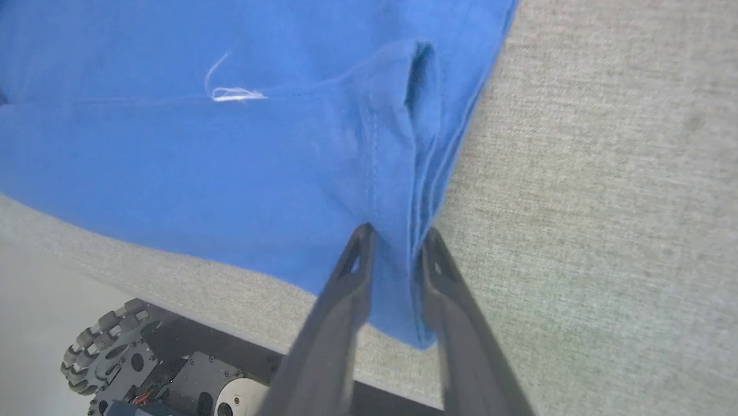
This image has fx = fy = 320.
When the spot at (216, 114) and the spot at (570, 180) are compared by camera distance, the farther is the spot at (216, 114).
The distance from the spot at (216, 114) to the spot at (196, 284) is 3.6 inches.
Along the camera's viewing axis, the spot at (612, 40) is 4.0 inches out.
